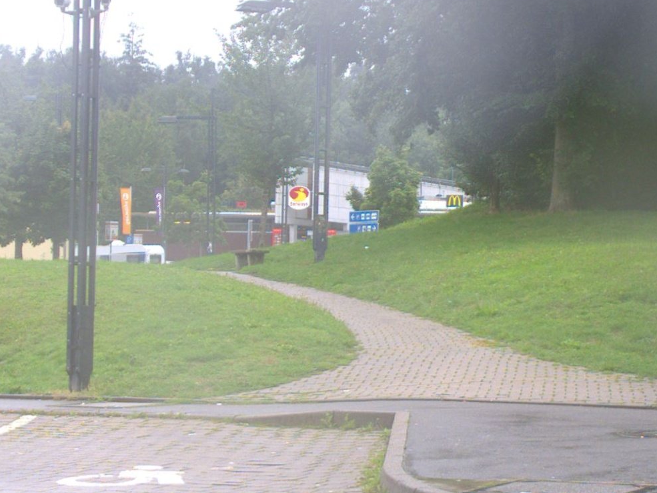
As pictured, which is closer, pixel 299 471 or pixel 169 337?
pixel 299 471

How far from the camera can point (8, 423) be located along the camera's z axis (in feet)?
66.4

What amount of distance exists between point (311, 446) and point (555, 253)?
18.9m

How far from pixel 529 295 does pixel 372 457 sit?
14.8 metres

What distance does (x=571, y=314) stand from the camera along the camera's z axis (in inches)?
1132

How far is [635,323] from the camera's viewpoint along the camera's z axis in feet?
90.4

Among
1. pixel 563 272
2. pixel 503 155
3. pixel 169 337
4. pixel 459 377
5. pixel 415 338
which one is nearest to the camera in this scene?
pixel 459 377

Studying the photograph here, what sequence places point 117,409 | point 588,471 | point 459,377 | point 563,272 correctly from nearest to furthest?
point 588,471, point 117,409, point 459,377, point 563,272

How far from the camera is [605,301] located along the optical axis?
29.2 m

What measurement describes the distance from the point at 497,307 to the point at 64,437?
12168 mm

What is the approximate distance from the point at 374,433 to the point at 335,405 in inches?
59.4

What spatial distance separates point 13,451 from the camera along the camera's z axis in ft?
58.4

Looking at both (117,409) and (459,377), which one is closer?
(117,409)

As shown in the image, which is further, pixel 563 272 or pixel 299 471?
pixel 563 272

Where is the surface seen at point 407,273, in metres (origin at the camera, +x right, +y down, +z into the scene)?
(1.38, 0.46, 39.75)

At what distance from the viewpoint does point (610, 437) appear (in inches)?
676

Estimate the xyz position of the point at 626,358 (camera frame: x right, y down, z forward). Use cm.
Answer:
(312, 117, 2402)

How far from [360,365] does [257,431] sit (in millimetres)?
5588

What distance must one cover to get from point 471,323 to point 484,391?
9119mm

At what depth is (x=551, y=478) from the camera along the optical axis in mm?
14012

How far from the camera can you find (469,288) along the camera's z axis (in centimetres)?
3467

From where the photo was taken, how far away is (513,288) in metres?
33.0

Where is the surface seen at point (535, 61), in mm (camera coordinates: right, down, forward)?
(4606, -4094, 51194)
